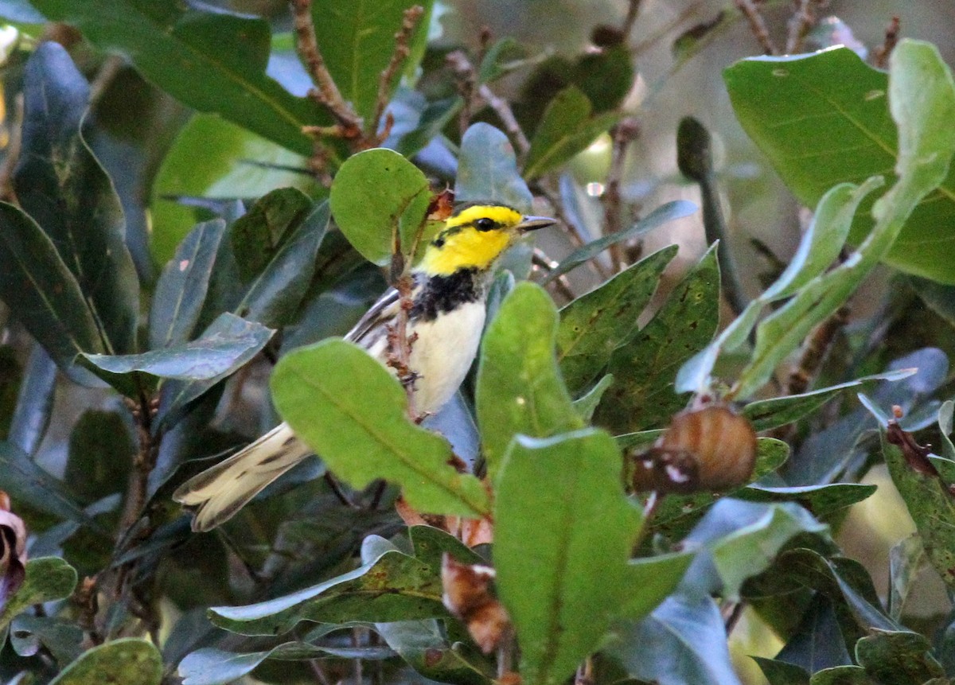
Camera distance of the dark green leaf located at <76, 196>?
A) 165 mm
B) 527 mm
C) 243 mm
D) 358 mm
D)

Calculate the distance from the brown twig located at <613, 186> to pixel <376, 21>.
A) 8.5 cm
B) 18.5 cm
A)

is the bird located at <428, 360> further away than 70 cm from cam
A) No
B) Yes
A)

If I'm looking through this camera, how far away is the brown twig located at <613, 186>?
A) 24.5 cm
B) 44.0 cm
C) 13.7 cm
B)

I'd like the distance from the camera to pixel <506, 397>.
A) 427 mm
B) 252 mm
B)

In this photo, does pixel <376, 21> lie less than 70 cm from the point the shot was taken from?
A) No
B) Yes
B)

